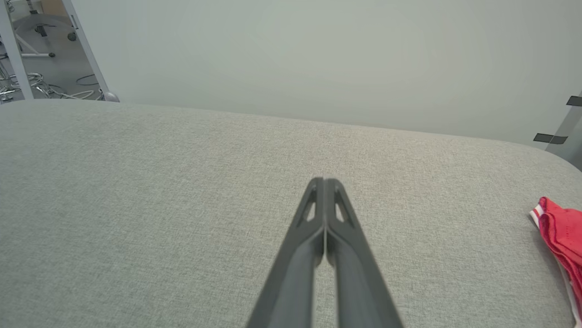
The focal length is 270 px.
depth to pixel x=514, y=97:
522mm
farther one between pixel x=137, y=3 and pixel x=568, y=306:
Pixel x=137, y=3
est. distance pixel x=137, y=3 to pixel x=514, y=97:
870mm
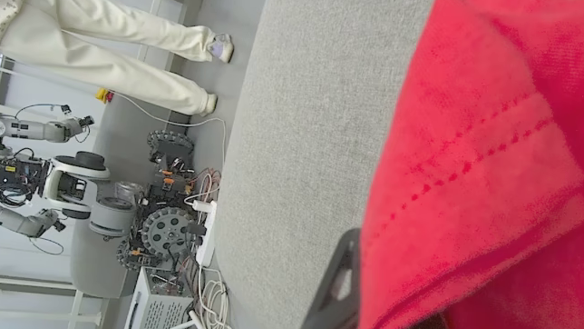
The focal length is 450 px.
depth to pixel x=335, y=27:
305mm
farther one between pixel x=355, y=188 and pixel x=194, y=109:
Pixel x=194, y=109
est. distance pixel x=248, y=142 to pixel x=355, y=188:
202mm
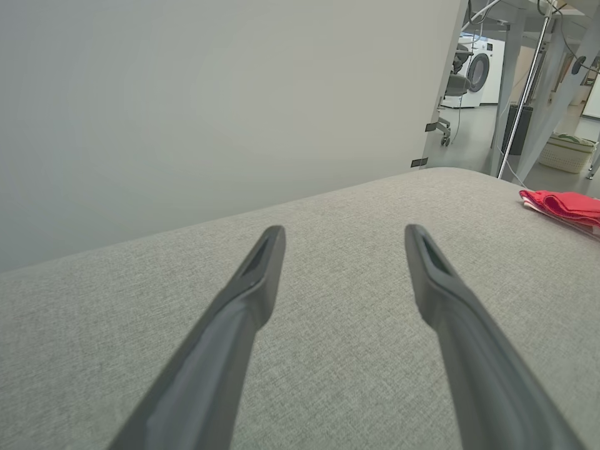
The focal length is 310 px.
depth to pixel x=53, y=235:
458mm
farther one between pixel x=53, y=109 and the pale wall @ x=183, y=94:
The pale wall @ x=183, y=94
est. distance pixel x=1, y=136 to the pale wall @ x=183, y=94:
217mm
